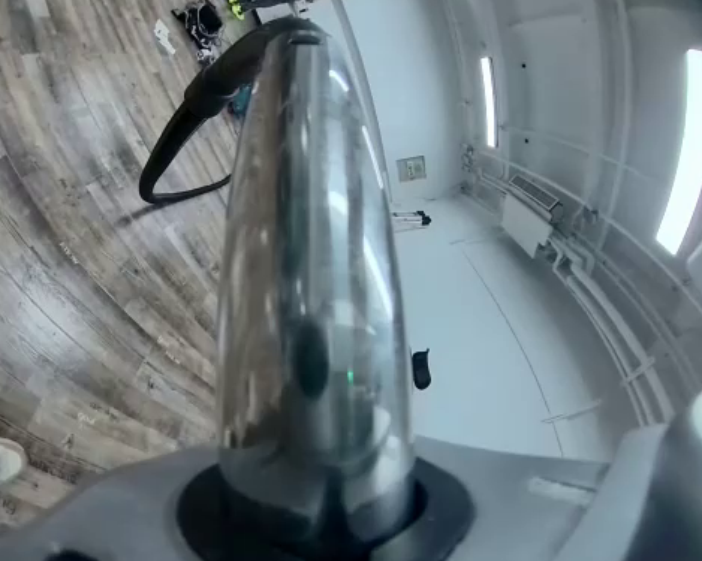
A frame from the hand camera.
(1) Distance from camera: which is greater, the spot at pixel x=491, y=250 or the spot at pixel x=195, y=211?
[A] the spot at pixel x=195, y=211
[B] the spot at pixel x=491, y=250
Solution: B
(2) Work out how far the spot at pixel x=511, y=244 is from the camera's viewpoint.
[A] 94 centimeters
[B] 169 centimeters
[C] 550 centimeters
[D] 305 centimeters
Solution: D
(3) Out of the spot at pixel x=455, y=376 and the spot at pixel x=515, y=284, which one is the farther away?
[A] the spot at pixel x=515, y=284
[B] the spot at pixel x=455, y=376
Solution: A
